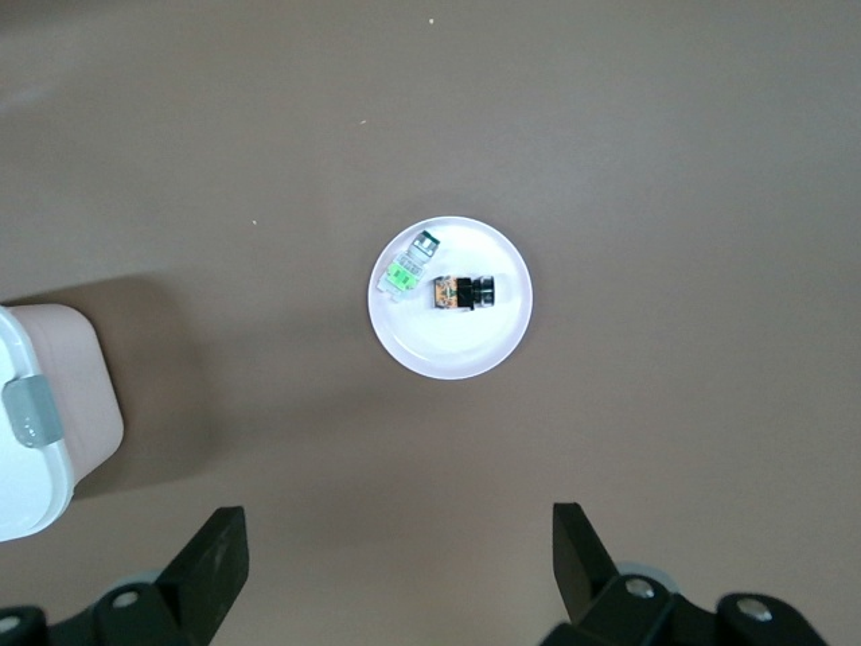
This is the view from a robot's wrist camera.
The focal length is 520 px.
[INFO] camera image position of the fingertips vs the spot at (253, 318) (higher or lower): lower
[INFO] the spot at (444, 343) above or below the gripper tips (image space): above
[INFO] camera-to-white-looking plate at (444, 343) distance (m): 0.606
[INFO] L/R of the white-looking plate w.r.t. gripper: right
